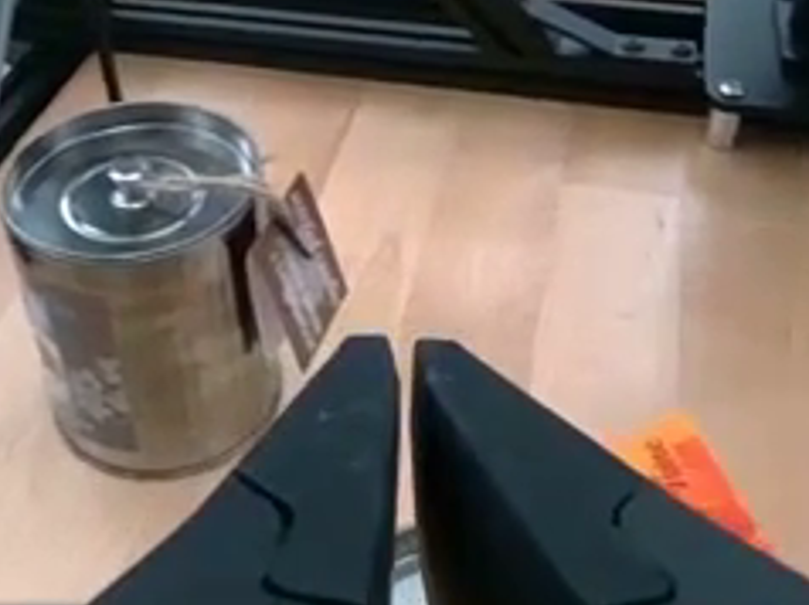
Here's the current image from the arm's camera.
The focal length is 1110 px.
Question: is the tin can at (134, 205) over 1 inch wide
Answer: yes

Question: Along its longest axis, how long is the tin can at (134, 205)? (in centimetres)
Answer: roughly 11.2 centimetres

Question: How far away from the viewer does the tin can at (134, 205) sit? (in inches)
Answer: roughly 12.1 inches

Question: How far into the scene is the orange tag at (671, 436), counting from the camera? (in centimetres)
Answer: roughly 21.3 centimetres

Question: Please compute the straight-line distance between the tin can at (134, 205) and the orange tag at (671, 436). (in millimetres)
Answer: roughly 157 millimetres

